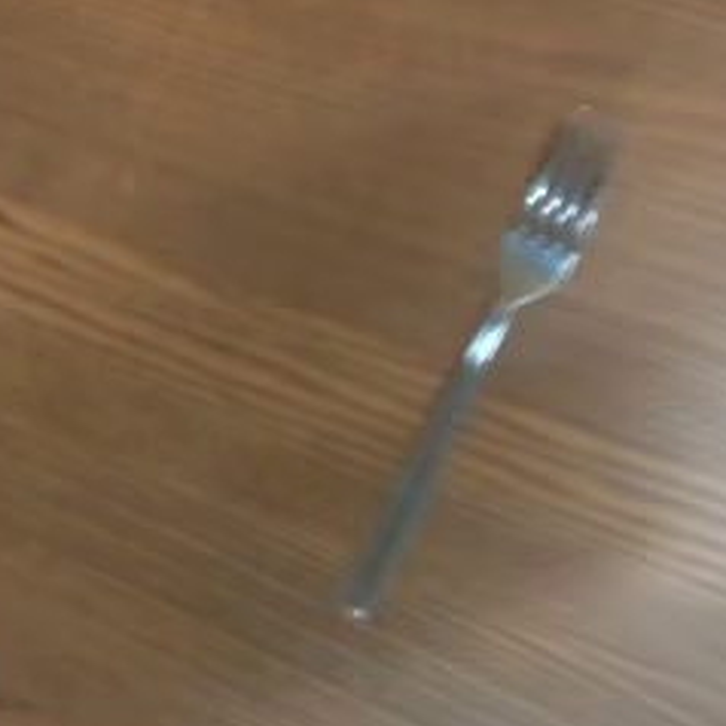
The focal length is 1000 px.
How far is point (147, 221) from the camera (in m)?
0.357
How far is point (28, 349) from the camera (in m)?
0.358
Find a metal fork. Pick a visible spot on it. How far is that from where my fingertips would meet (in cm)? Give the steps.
Where the fingertips would meet: pixel (444, 625), depth ≈ 9.5 cm
Metal fork: pixel (550, 230), depth ≈ 33.8 cm
Forward = object depth - fingertip depth = 33.8 - 9.5 = 24.3 cm
Right of the fingertips ≈ 3.4 cm
Down from the fingertips ≈ -4.9 cm
Distance = √(forward² + right² + down²) = √(24.3² + 3.4² + (-4.9)²) = 25.0 cm
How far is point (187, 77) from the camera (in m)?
0.361
